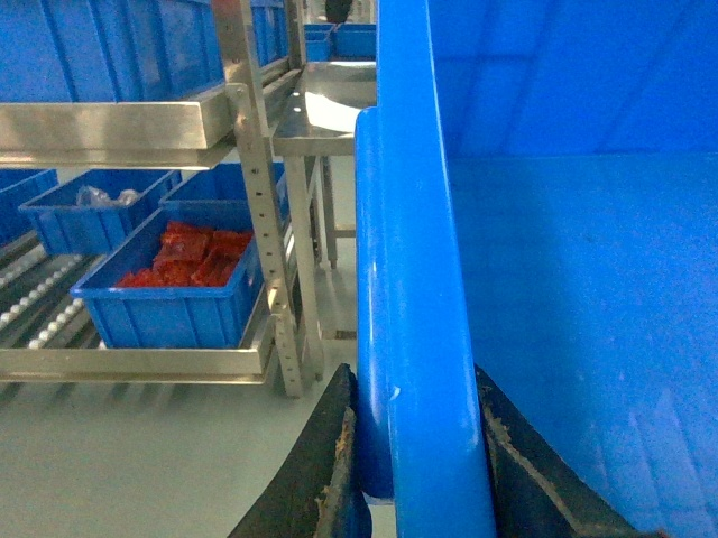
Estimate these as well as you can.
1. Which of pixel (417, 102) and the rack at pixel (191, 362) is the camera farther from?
The rack at pixel (191, 362).
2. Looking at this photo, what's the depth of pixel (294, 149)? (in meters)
Around 0.894 m.
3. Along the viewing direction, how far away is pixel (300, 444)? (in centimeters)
Maybe 7.3 cm.
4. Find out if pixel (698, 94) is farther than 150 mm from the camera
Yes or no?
yes
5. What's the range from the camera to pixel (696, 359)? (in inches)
It's roughly 9.5 in from the lens.
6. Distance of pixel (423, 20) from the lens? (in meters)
Depth: 0.122 m.
